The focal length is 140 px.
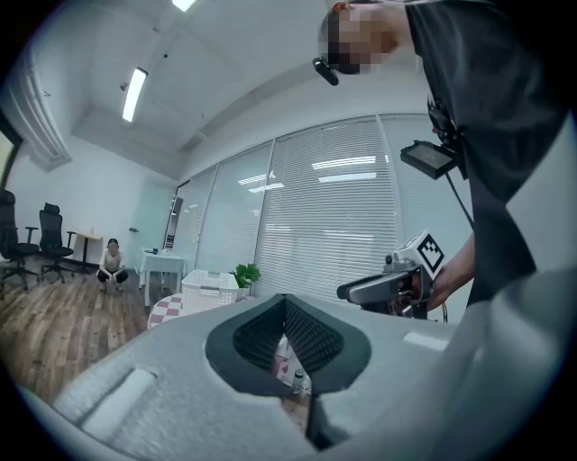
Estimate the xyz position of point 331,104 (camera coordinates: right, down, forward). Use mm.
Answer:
(516, -1413, 1198)

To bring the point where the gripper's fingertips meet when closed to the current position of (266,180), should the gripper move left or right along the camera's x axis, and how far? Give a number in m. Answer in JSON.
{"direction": "left", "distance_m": 0.211}

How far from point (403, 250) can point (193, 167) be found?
3639 millimetres

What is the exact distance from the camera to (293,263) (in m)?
1.034

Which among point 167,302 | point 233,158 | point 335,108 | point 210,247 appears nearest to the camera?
point 167,302

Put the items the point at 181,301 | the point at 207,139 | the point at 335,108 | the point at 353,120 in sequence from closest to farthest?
1. the point at 181,301
2. the point at 353,120
3. the point at 335,108
4. the point at 207,139

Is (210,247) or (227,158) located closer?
(210,247)

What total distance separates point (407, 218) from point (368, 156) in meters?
0.570

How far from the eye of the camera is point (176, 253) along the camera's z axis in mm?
2134

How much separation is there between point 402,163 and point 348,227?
664 mm

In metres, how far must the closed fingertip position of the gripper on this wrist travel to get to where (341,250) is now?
0.865

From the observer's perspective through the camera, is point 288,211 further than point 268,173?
No

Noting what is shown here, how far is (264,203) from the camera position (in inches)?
51.06

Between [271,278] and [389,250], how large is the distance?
899 mm

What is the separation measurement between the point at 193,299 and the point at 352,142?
153.7 cm

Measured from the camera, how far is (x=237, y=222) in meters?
1.422

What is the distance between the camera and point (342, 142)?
1057 millimetres

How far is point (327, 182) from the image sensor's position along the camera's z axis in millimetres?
1042

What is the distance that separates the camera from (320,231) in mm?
985

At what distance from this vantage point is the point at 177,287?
177.1 cm

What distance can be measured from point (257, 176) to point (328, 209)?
0.895 m

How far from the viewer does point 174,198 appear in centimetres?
298.7

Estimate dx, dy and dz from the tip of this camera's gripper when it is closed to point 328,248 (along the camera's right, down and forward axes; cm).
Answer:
(29.2, 8.9, 82.2)

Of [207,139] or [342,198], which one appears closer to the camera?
[342,198]

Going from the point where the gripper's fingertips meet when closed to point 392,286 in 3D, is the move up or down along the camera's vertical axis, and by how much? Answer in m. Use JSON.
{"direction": "down", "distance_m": 0.028}

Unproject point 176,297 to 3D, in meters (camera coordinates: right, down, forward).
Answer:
(-0.733, 0.466, 0.704)

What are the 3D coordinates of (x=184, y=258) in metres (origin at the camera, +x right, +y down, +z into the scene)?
(-1.663, 0.507, 1.898)
